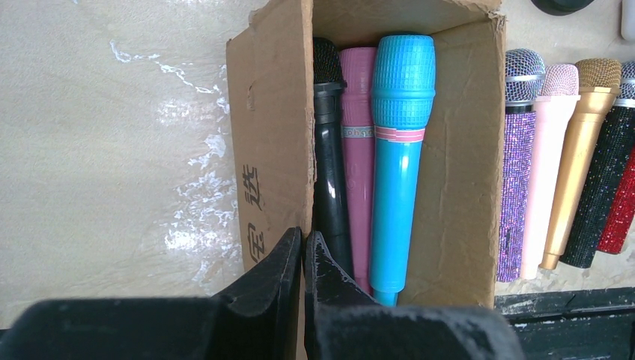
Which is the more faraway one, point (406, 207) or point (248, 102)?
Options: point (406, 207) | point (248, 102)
point (406, 207)
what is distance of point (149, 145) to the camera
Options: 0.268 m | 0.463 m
0.268 m
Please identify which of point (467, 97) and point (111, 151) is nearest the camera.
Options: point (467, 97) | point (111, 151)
point (467, 97)
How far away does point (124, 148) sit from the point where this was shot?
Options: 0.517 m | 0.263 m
0.263 m
